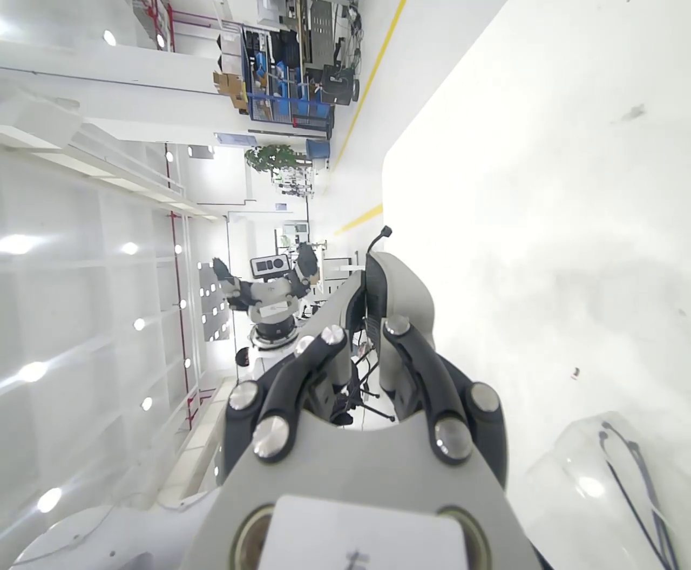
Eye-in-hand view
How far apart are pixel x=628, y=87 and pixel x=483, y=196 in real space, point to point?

0.15 m

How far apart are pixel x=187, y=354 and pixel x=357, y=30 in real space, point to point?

7.38 m

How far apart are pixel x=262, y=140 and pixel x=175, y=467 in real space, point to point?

7.20 m

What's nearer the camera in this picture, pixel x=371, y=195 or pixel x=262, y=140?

Pixel x=371, y=195

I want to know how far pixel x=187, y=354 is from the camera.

5.99 m

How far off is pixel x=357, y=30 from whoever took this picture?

3.00 m

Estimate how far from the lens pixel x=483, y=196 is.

0.31 m

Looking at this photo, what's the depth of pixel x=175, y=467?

5.18 m

